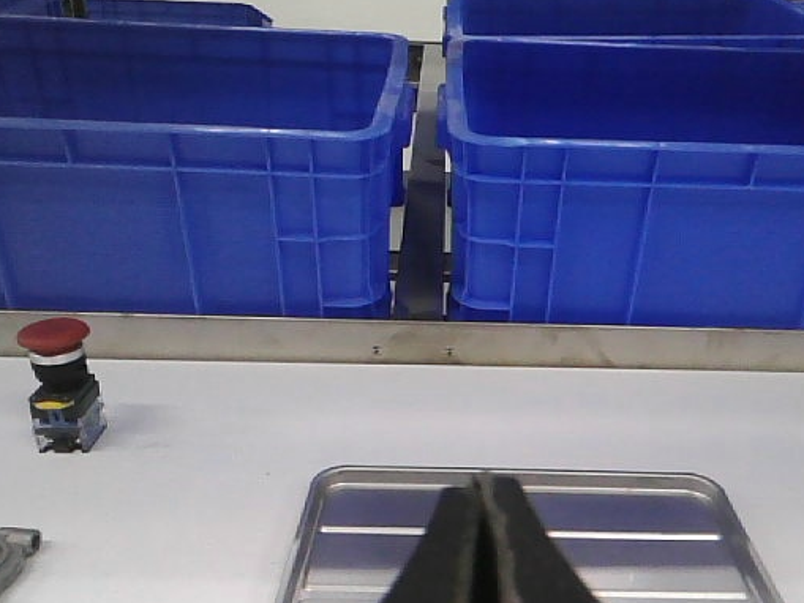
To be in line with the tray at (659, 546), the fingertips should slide 9.7cm to the right.
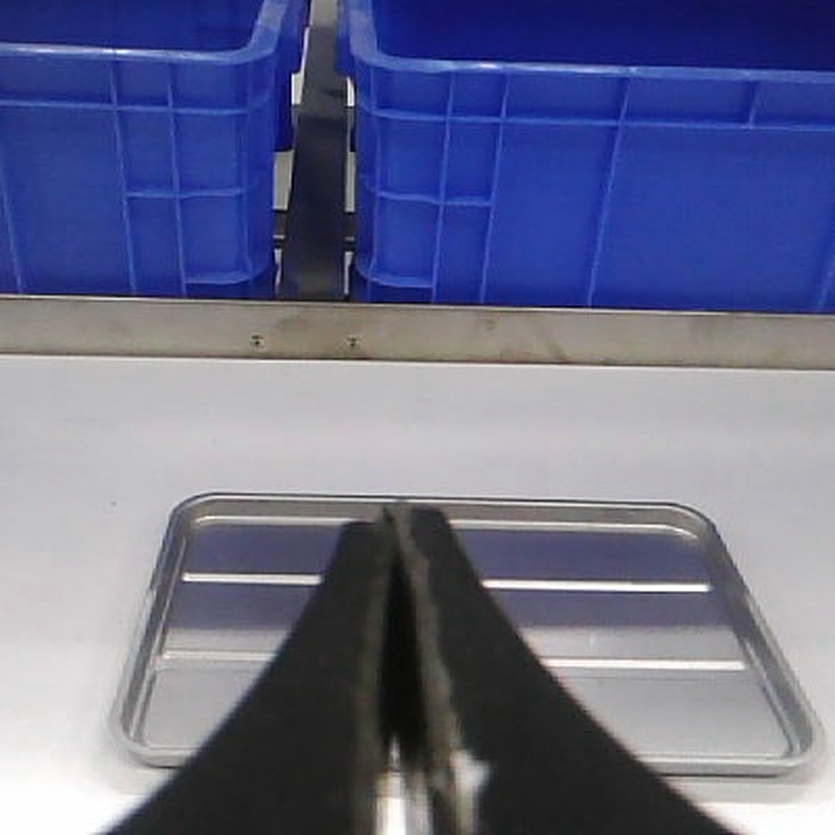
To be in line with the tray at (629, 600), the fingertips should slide 9.6cm to the right.
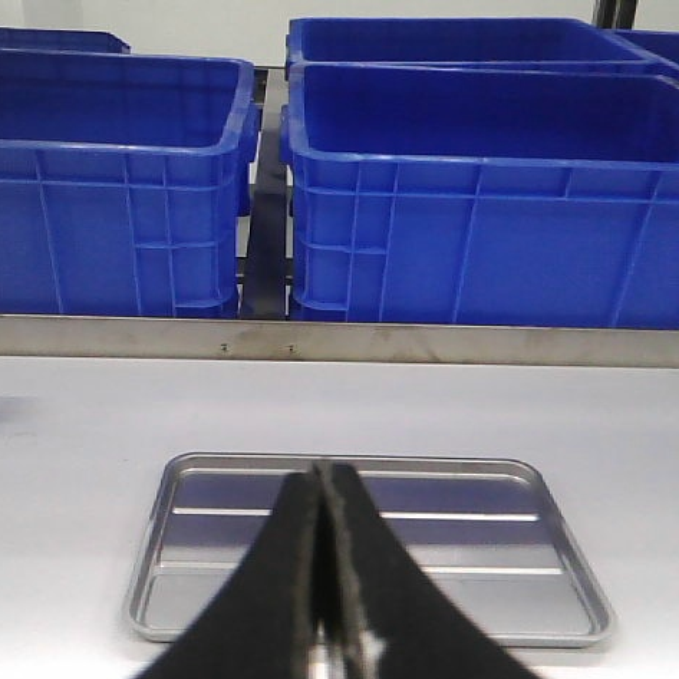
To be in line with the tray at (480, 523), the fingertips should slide 9.5cm to the right.
